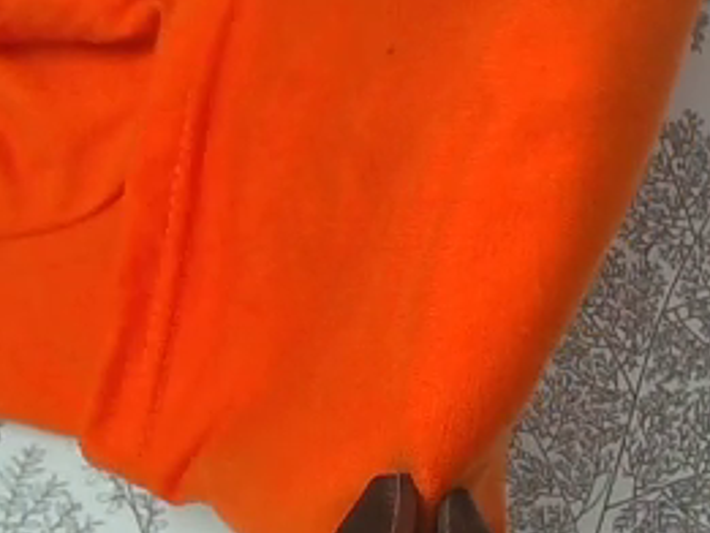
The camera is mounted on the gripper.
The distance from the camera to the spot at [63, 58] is 13.5 inches.
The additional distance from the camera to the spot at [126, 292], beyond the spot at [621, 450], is 2.0 inches.
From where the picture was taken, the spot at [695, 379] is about 10.2 inches away.
